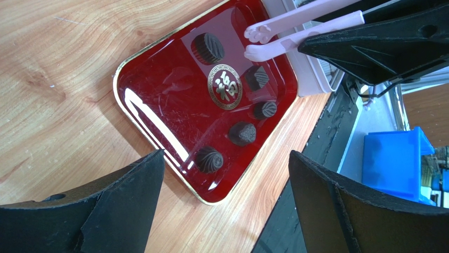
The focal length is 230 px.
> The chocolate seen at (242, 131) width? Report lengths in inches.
Around 1.3 in across.
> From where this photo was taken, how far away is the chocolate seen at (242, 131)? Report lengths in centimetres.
It's about 27.2 cm away.
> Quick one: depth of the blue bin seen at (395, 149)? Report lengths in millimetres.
It's 513 mm away.
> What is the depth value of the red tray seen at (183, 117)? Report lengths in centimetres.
Maybe 23.6 cm.
